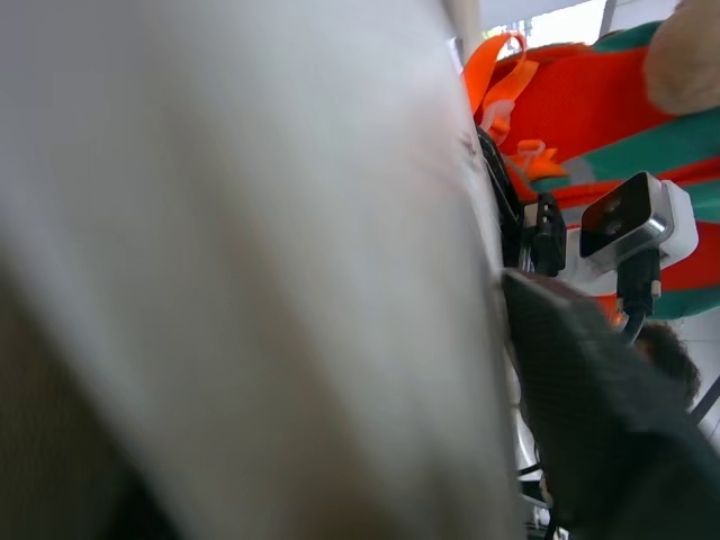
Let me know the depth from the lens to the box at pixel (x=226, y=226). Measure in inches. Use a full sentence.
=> The box at pixel (x=226, y=226) has a depth from the camera of 2.9 in.
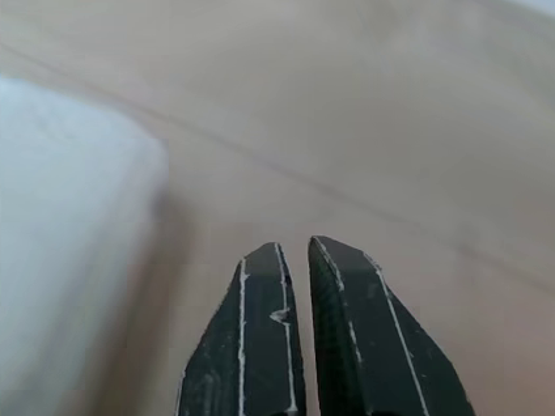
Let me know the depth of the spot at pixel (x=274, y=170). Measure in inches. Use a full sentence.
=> The spot at pixel (x=274, y=170) has a depth from the camera of 7.5 in.
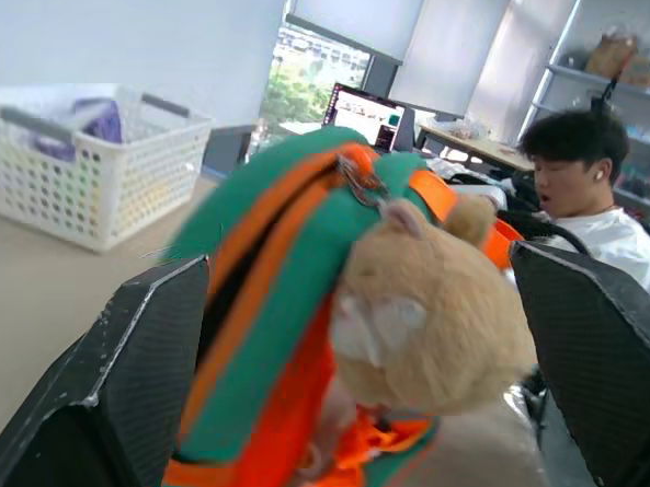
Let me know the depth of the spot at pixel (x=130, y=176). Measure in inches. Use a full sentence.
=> The spot at pixel (x=130, y=176) has a depth from the camera of 17.8 in.
